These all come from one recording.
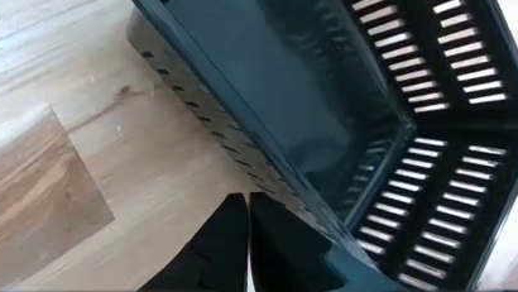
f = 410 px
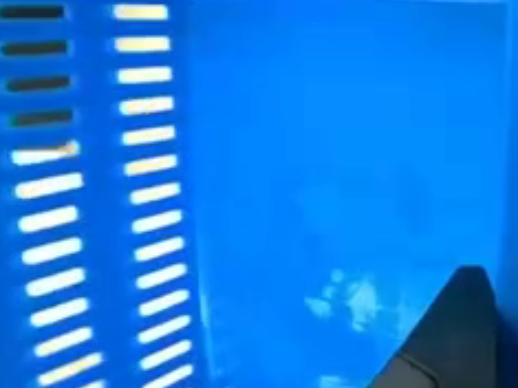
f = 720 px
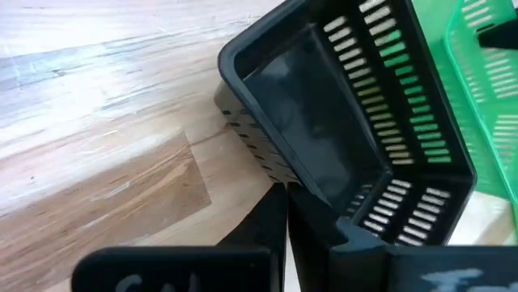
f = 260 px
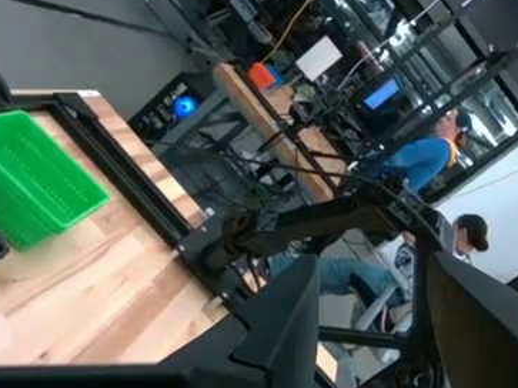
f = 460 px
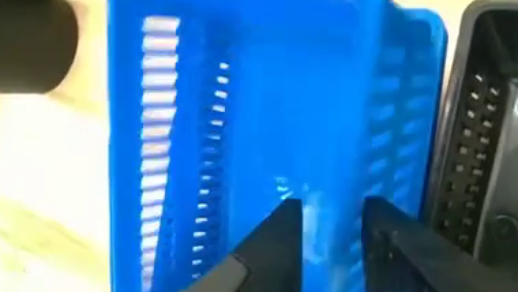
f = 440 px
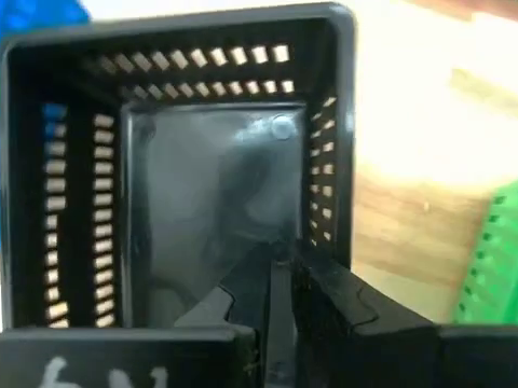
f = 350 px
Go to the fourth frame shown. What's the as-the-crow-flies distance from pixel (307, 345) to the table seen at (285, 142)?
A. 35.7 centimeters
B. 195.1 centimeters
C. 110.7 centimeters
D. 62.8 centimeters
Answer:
B
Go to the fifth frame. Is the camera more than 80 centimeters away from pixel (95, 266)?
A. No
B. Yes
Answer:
A
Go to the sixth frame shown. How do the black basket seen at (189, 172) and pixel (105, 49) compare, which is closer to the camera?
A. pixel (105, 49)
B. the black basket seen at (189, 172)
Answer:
A
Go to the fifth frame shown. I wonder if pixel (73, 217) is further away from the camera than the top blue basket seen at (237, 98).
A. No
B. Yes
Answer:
B
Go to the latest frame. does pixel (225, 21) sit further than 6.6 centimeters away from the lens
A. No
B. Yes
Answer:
B
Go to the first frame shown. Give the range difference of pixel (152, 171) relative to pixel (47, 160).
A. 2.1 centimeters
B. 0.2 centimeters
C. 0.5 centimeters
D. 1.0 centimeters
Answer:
A
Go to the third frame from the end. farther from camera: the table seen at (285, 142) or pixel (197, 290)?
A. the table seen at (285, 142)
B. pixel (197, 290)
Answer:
A
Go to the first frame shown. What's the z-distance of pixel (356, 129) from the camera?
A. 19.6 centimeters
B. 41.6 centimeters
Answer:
A
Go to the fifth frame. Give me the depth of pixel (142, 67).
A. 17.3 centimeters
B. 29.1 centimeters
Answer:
A
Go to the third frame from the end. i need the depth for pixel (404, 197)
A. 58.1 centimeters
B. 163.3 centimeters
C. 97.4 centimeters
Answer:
A
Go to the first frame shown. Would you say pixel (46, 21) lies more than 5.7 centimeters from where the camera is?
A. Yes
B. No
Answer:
A
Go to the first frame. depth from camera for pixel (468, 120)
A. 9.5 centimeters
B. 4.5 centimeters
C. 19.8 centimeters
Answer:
C
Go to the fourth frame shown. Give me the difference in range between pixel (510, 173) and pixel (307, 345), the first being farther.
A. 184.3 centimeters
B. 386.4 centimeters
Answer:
B
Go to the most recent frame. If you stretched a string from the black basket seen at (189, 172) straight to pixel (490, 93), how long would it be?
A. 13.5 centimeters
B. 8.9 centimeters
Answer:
A
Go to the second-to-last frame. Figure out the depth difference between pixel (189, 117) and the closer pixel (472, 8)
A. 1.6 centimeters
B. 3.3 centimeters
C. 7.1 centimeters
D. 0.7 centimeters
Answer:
B
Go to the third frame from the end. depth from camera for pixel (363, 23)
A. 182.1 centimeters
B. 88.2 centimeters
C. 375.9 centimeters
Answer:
C
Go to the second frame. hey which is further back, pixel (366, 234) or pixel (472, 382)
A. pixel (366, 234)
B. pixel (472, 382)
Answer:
A
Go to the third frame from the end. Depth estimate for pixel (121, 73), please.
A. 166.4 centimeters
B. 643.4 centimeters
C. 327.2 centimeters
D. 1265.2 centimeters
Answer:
C
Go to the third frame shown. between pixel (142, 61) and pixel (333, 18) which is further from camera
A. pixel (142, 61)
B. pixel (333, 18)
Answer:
B
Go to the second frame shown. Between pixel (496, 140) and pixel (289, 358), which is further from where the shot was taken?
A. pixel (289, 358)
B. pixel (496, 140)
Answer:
A
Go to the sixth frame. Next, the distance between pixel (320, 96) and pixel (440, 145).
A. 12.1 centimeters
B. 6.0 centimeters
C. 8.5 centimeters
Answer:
B
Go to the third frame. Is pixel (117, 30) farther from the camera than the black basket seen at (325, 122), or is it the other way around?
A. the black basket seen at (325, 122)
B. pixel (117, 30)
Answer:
A
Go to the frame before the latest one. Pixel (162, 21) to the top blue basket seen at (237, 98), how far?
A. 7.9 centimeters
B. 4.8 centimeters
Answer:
B
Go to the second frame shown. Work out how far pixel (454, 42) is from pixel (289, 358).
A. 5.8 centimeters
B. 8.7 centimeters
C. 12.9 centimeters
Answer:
B
